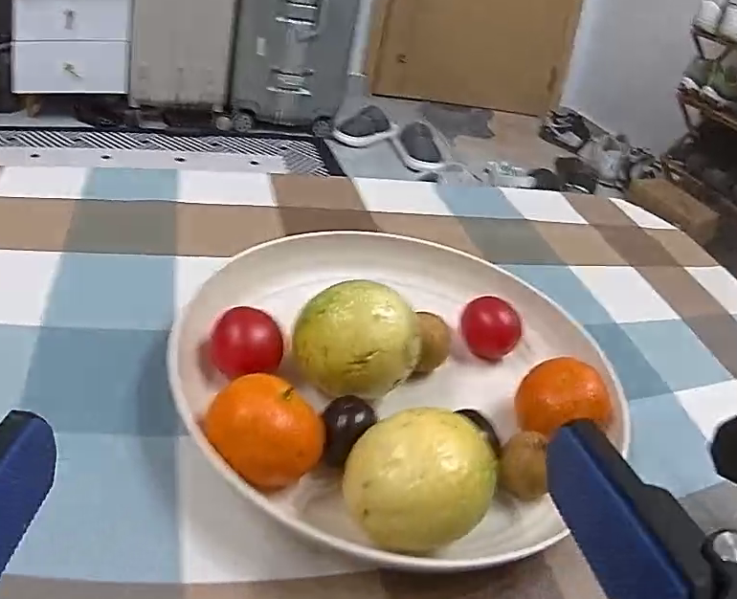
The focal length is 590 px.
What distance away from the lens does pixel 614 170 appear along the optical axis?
232.1 cm

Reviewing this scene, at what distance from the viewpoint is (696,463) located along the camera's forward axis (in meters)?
0.293

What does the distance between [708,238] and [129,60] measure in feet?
6.784

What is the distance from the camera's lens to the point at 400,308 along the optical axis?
0.854 feet

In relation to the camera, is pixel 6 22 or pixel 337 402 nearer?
pixel 337 402

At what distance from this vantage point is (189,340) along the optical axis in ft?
0.869

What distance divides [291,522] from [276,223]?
262mm

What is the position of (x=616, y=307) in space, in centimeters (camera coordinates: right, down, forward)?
(18.9, 0.9, 41.8)

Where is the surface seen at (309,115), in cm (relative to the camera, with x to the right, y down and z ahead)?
(-20.0, -64.4, 198.2)

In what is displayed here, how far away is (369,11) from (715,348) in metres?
2.472

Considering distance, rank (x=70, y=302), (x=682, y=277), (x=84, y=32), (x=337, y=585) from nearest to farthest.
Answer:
1. (x=337, y=585)
2. (x=70, y=302)
3. (x=682, y=277)
4. (x=84, y=32)

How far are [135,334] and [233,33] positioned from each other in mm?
1746

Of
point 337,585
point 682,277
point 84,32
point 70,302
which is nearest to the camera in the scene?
point 337,585

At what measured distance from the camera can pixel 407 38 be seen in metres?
2.600

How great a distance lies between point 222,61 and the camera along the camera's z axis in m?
1.805

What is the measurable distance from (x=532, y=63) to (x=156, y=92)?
204.7 centimetres

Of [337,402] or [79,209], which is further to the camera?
[79,209]

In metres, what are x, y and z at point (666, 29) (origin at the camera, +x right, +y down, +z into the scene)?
(1.475, -1.242, 2.349)

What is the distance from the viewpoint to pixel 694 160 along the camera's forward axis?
1900 mm

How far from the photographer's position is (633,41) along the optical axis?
8.512 feet

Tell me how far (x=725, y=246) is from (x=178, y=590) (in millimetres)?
2073

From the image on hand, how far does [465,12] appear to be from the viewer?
260.9cm
